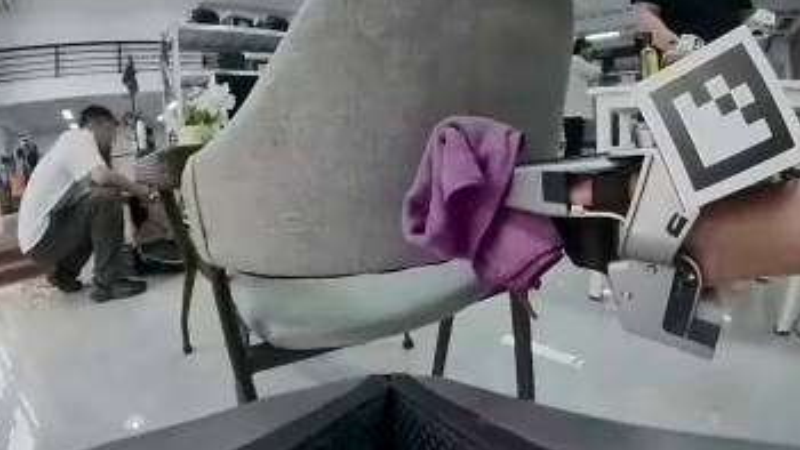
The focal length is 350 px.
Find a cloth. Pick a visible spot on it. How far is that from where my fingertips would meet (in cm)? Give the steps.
Where the fingertips would meet: at (408, 363), depth ≈ 11.0 cm
Cloth: at (469, 206), depth ≈ 22.5 cm
Forward = object depth - fingertip depth = 22.5 - 11.0 = 11.5 cm
Right of the fingertips ≈ 4.8 cm
Down from the fingertips ≈ -5.2 cm
Distance = √(forward² + right² + down²) = √(11.5² + 4.8² + (-5.2)²) = 13.5 cm
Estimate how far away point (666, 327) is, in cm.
14.9
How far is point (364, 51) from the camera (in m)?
0.225
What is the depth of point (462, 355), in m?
1.046
